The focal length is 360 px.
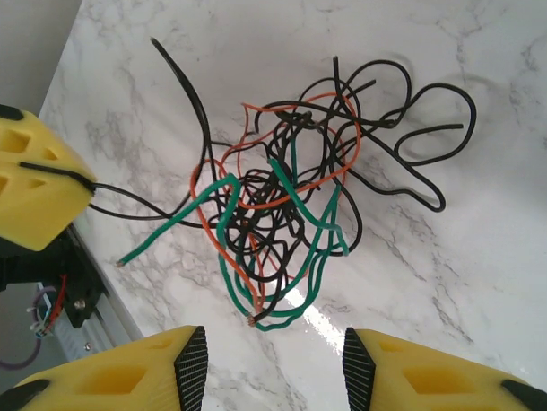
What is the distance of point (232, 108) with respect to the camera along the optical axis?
0.320m

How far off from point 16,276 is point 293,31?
0.394 meters

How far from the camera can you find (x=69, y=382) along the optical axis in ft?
0.206

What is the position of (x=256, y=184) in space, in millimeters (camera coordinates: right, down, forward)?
(-14, -17, 290)

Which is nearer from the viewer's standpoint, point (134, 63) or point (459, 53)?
point (459, 53)

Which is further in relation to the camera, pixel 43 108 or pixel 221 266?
pixel 43 108

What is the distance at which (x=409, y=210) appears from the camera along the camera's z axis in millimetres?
219

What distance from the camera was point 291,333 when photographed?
0.257 metres

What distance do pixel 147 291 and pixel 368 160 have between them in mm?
257

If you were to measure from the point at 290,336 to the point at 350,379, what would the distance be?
0.575 ft

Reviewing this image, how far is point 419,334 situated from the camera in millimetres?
207

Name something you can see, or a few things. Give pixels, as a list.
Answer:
- cables (287, 196)

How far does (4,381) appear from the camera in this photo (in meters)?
0.519

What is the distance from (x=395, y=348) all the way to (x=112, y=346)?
39.1 cm

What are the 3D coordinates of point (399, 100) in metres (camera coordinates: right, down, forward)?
(0.082, -0.069, 0.231)

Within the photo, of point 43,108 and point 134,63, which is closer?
point 134,63

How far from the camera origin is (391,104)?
23.4 centimetres

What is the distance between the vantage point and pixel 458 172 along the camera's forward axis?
0.674 ft
